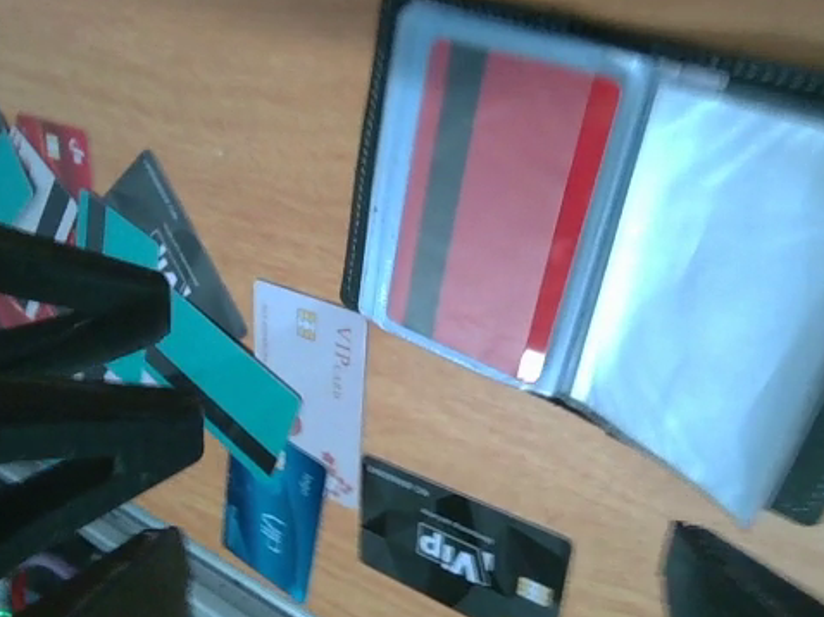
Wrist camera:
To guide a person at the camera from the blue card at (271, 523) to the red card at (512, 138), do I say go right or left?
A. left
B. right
B
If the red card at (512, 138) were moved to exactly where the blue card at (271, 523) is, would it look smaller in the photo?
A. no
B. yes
B
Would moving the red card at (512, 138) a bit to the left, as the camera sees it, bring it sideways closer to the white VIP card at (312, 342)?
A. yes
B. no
A
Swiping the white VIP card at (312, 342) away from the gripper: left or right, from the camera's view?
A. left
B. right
A
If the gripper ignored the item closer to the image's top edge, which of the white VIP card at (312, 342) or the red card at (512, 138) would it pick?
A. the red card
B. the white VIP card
B
